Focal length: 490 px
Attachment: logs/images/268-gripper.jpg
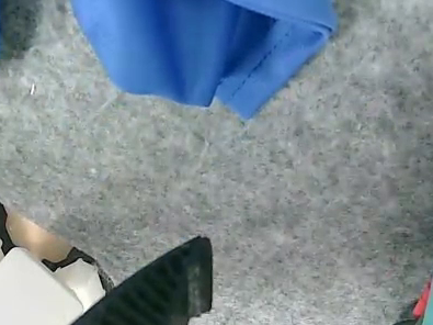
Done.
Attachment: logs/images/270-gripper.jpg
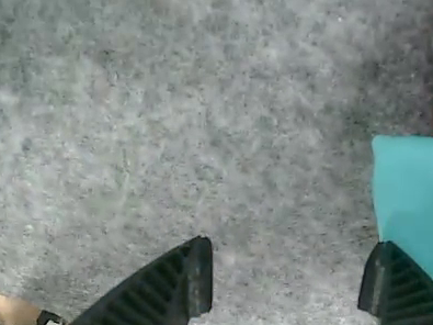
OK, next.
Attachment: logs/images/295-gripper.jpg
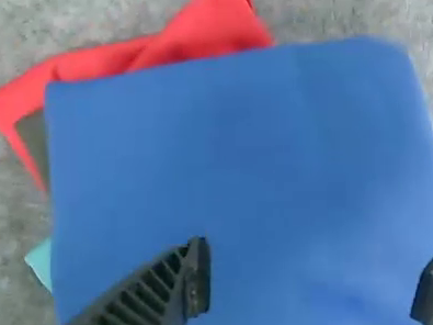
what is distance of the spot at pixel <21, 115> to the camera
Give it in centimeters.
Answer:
23.2
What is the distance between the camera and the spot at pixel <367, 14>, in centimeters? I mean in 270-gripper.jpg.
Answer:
13.7
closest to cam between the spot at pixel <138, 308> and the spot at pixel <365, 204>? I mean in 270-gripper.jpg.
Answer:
spot at pixel <138, 308>
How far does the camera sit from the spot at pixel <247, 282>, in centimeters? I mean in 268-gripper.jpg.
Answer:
22.5
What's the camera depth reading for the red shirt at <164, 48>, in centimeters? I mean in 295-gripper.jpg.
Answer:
24.3
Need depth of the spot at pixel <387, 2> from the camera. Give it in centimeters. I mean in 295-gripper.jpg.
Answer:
29.7
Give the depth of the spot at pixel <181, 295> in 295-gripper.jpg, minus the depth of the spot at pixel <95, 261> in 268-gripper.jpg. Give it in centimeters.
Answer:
-12.1
